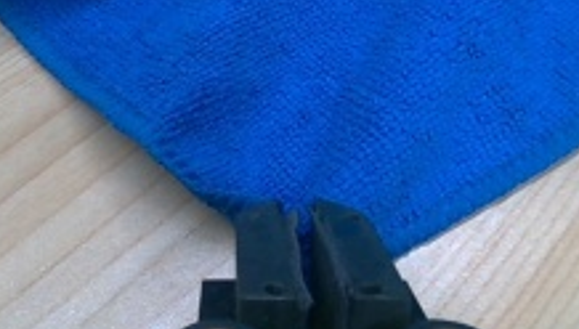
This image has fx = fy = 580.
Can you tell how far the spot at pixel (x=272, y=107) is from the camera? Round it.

about 12 cm

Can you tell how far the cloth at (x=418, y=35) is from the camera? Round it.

about 13 cm

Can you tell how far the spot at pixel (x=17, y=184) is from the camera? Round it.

about 12 cm

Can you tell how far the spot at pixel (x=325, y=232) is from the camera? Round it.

about 9 cm

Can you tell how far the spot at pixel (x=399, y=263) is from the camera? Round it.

about 11 cm

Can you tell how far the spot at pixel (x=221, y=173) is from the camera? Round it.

about 11 cm

